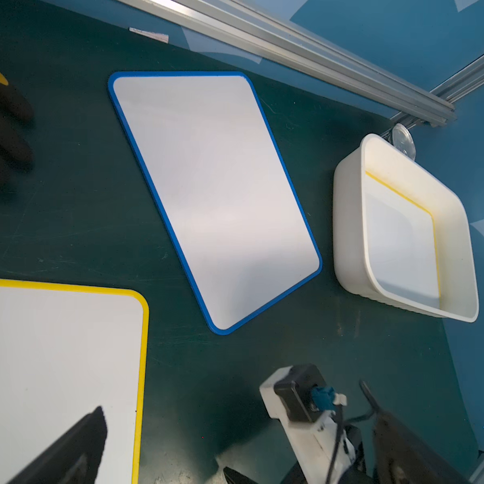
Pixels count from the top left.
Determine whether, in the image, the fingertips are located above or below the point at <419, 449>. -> Above
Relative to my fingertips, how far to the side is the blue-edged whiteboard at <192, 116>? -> 5.6 cm left
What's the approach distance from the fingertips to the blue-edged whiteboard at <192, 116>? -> 30.9 cm
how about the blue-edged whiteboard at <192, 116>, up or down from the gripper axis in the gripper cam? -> Up
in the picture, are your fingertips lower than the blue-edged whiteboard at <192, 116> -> Yes
